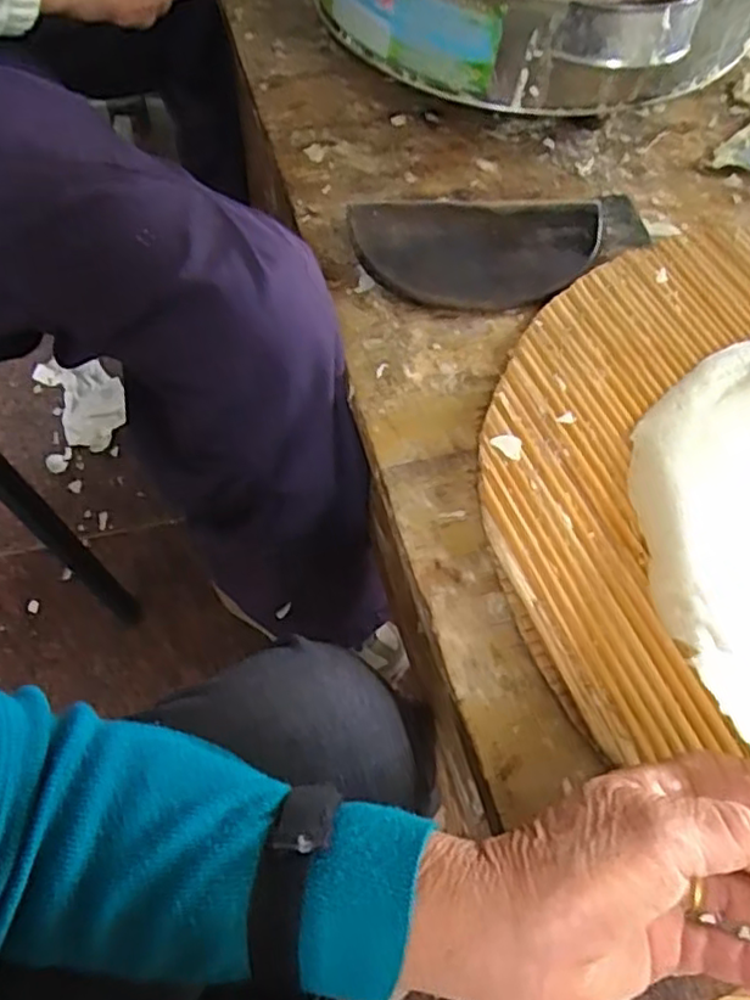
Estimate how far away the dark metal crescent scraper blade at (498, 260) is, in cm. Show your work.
Endpoints: (351, 248), (651, 240)
Actual span ~ 20.4 cm
Span in the image = sqrt((651 - 351)**2 + (248 - 240)**2) = 300 px
Focal length ~ 760 px
Distance = focal length * actual span / span in the image = 760 * 20.4 / 300 = 51.7 cm
